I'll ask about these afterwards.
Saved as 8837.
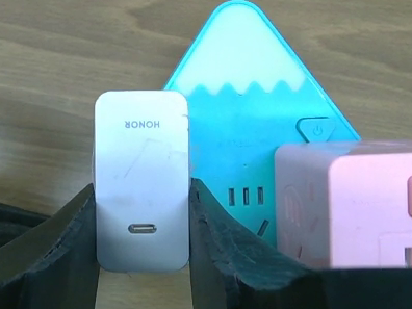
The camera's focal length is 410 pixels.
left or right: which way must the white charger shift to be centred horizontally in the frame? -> right
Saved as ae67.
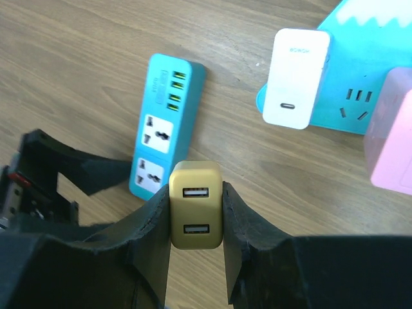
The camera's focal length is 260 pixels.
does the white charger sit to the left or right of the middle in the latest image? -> right
